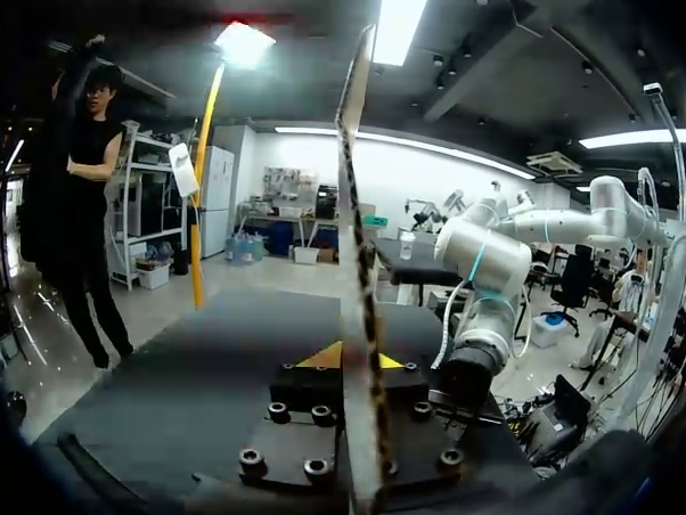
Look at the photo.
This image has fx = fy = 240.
Relative to the camera, pixel (324, 239) sits at a depth of 4.50 metres.
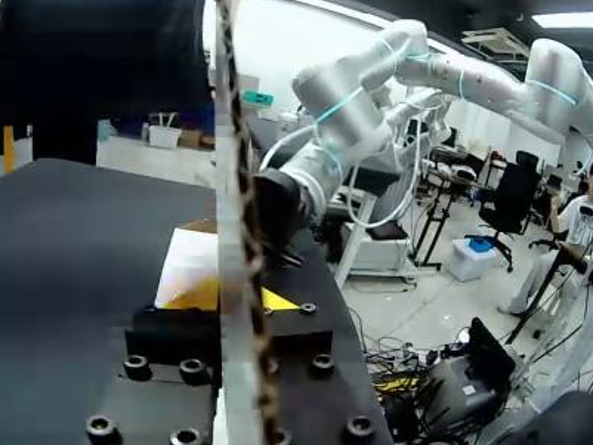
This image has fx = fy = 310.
Relative to the camera, pixel (465, 155) sits at a depth of 4.83 metres.
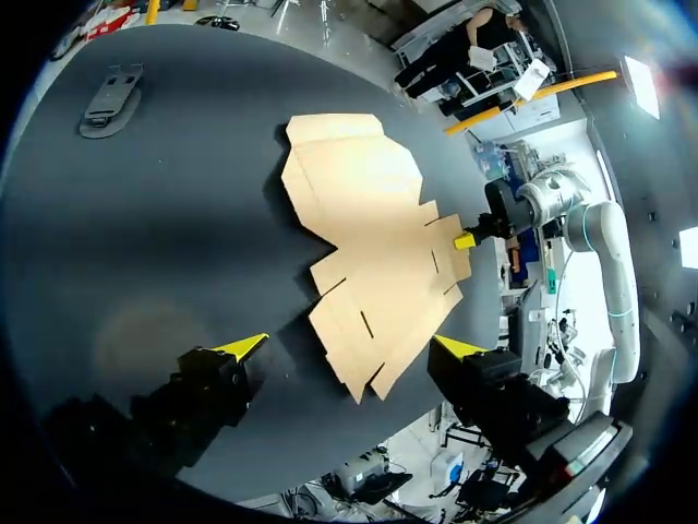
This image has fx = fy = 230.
Relative to the camera, pixel (291, 64) sits at a depth of 0.27 metres.
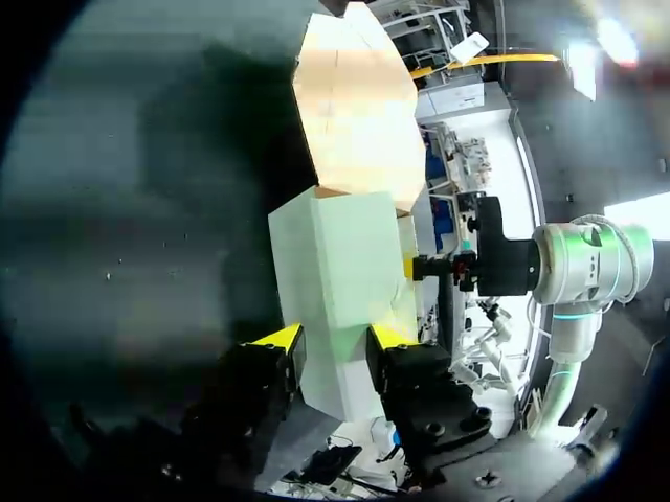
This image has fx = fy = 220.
Relative to the camera, pixel (209, 98) sits at a depth of 0.10 metres.
